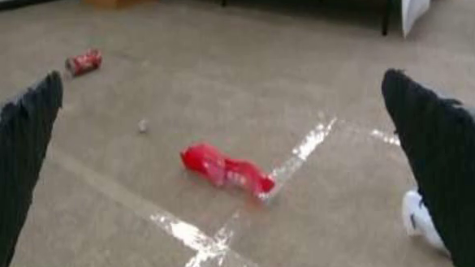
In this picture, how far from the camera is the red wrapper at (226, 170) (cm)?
Close to 87.6 centimetres.
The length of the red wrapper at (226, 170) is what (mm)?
Around 221 millimetres long.
